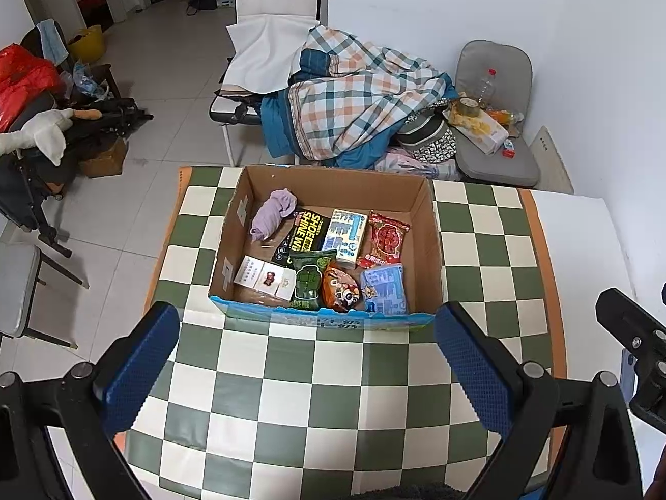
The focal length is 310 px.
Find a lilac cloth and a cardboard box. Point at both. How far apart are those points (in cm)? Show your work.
Lilac cloth: pixel (281, 202), depth: about 55.8 cm
Cardboard box: pixel (321, 190), depth: about 57.2 cm
Gap across the image: about 7.5 cm
Depth gap = 57.2 - 55.8 = 1.4 cm
Total distance = sqrt(gap across the image^2 + depth gap^2) = sqrt(7.5^2 + 1.4^2) = 7.6 cm
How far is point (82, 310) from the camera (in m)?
1.183
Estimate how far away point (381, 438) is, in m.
0.385
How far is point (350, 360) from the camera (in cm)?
45.8
